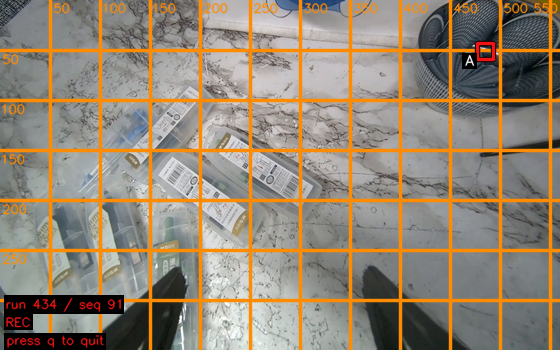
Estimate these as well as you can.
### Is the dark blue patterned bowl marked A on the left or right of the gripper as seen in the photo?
right

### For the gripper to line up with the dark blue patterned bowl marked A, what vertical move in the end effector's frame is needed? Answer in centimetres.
9.9 up

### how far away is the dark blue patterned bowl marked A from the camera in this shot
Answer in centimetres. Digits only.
20.1

